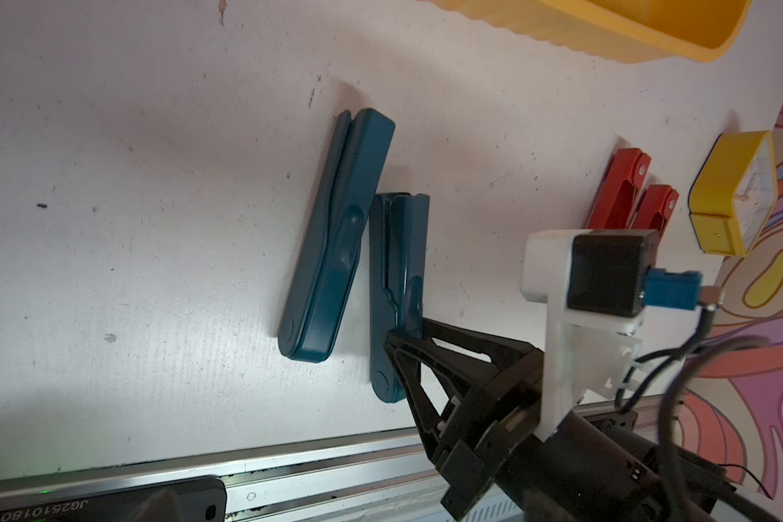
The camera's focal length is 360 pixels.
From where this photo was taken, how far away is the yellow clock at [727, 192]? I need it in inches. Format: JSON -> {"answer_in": 16.7}
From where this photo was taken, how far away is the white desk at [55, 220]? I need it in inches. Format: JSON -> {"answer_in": 6.5}
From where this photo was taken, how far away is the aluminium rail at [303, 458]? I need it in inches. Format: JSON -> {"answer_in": 10.6}
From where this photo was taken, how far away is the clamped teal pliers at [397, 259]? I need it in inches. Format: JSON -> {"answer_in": 9.0}
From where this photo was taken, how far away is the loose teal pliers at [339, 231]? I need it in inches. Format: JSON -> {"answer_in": 7.9}
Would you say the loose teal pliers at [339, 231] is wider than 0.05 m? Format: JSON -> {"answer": false}
